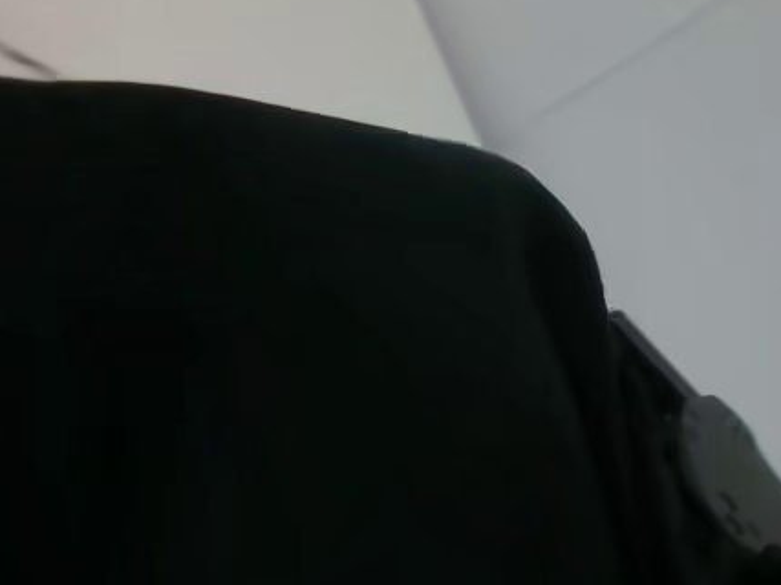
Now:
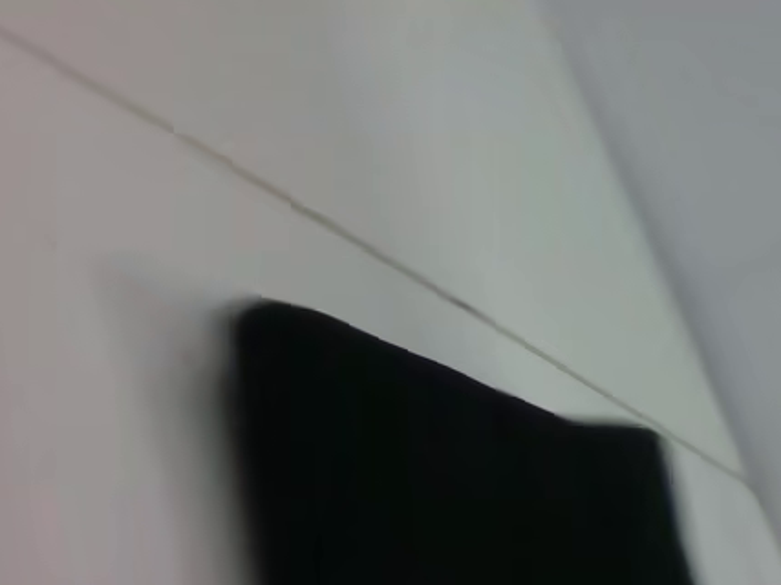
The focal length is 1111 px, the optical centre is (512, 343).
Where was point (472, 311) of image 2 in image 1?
[10, 49]
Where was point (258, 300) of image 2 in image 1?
out of view
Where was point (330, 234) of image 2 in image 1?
out of view
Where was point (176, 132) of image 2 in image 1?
out of view
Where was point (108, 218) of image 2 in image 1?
out of view
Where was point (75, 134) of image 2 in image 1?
out of view
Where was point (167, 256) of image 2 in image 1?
out of view
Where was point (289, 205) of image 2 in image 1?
out of view
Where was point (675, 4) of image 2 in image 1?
out of view
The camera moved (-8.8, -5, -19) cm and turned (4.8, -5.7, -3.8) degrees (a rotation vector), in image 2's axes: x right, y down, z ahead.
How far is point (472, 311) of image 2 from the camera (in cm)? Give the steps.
Match in image 1: (10, 49)
Lens distortion: small
Without the rotation = (10, 49) rotated by (-4.8, 5.7, 3.8) degrees = (162, 129)
Disparity in x = 162 - 472 = -310 px
Pixels from centre = 162 - 512 = -350 px
Depth = (focal length * move right - pixels from centre * move ahead) / disparity = (1111 * (-8.8) - (-350) * (-19)) / (-310) = (-9776.8 - 6650) / (-310) = -16426.8 / (-310) = 53.0 cm
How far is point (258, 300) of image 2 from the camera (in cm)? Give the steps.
Match in image 1: out of view, so can't triangulate
Depth: about 36.8 cm
